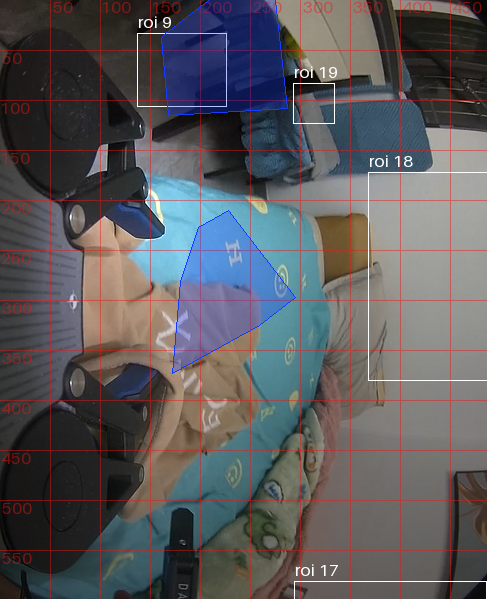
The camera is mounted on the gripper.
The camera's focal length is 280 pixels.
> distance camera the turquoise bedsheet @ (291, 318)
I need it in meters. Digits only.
0.733
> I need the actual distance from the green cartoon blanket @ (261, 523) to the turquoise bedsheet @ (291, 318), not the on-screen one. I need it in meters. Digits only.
0.560
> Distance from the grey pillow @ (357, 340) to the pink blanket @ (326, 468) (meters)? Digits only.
0.507
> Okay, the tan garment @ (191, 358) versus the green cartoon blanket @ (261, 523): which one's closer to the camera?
tan garment
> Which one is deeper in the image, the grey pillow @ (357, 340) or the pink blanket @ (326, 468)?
grey pillow
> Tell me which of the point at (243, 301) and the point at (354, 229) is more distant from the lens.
point at (354, 229)
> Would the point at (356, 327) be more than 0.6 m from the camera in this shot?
Yes
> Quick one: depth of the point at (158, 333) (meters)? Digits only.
0.293
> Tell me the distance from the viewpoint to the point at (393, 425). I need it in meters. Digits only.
1.183
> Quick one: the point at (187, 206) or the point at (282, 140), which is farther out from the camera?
point at (282, 140)
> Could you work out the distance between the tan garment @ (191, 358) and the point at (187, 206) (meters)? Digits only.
0.216
